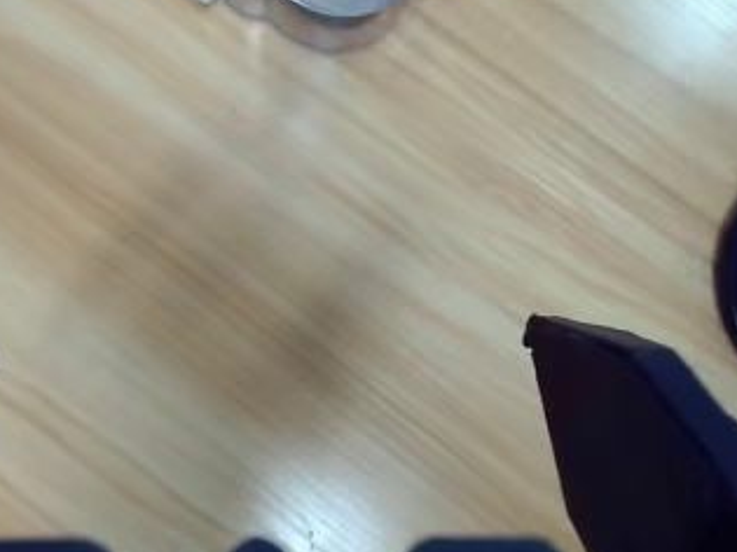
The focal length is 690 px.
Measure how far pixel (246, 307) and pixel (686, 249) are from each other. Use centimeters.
18.4 cm.

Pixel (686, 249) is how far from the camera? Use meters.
0.317 m.

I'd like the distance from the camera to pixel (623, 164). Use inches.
12.6 in.

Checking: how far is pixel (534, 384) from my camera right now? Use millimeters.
293 mm.

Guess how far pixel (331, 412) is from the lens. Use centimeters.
27.5 cm.

